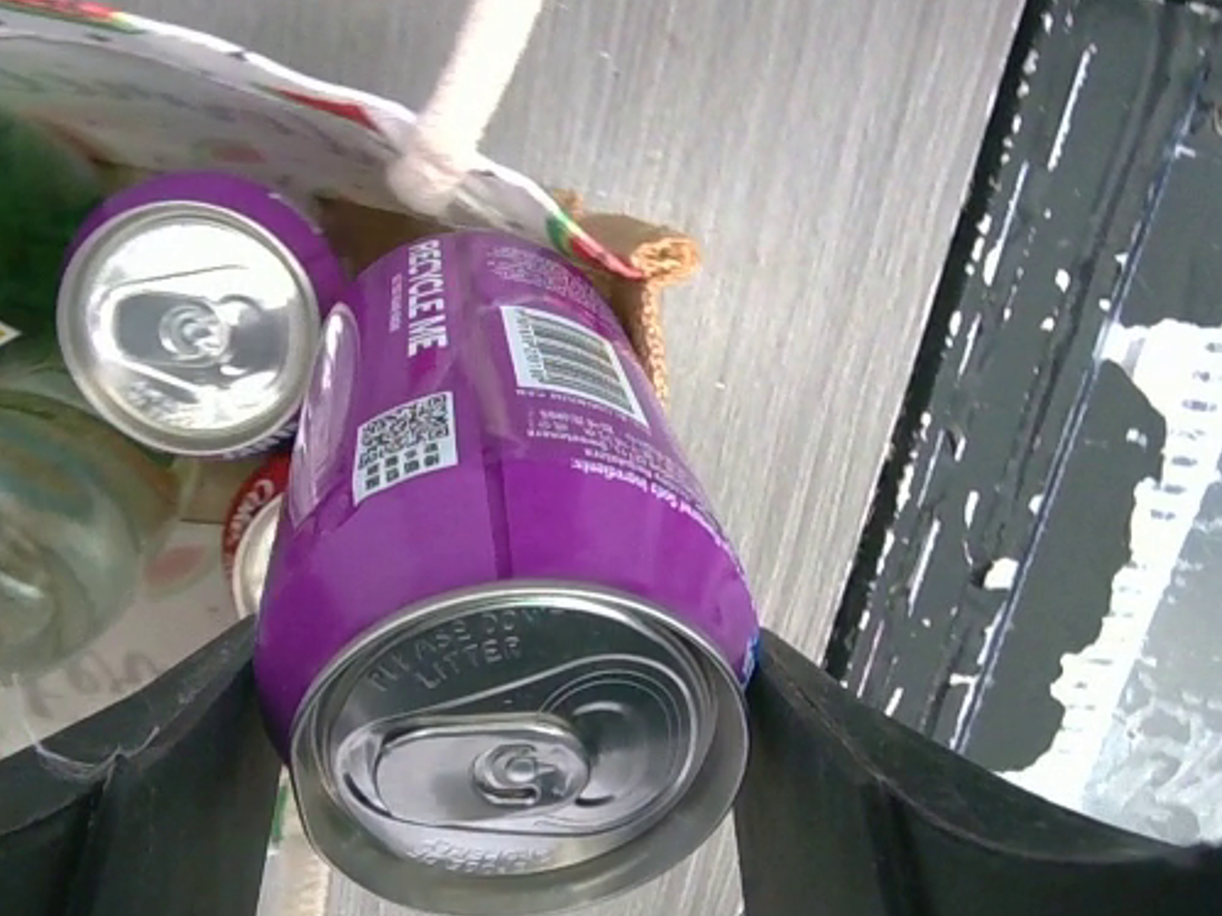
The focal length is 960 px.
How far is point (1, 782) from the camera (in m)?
0.081
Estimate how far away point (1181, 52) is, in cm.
31.9
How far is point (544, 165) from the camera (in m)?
0.309
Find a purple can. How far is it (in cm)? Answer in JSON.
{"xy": [510, 625], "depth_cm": 10.4}
